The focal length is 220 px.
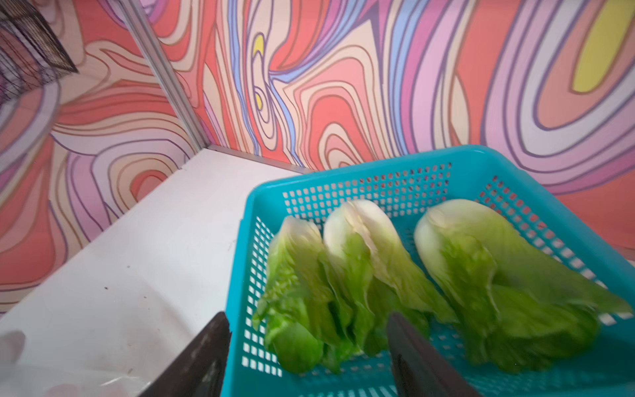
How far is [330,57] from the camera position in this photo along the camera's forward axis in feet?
1.184

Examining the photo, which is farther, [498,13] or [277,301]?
[498,13]

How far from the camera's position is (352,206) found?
31.0 centimetres

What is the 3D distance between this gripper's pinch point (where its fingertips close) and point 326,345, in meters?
0.162

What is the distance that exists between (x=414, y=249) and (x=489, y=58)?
0.249 meters

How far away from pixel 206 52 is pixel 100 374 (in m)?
0.552

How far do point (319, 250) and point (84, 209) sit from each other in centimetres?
57.0

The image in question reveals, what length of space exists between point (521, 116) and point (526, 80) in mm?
42

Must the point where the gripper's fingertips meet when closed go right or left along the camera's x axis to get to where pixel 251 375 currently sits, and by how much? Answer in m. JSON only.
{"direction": "left", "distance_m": 0.051}

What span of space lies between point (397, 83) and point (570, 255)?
273 millimetres

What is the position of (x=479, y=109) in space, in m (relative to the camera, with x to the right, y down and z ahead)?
(0.237, -0.114, 0.304)

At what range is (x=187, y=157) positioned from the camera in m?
0.680

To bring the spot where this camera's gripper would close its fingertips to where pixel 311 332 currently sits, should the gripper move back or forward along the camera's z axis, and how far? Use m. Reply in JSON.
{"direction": "forward", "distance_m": 0.107}

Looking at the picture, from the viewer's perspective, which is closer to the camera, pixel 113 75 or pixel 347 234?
pixel 347 234

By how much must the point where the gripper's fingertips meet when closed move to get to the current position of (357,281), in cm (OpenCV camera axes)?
(4.8, 2.4, 11.8)

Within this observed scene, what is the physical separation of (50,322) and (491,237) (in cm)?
64.3

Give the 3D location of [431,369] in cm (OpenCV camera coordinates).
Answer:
(3.7, 4.7, 6.5)

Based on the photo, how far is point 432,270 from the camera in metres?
0.262

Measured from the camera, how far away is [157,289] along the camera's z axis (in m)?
0.373

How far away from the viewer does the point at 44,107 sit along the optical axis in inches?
16.28

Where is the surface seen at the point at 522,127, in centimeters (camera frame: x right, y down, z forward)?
(28.6, -8.7, 29.4)

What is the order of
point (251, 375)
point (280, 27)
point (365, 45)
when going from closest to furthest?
point (251, 375), point (365, 45), point (280, 27)

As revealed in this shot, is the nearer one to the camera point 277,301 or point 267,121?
point 277,301

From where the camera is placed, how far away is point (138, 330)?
13.12 inches

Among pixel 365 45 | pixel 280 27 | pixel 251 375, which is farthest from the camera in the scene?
pixel 280 27

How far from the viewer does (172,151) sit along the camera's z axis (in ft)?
2.090

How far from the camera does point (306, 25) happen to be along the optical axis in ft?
1.146
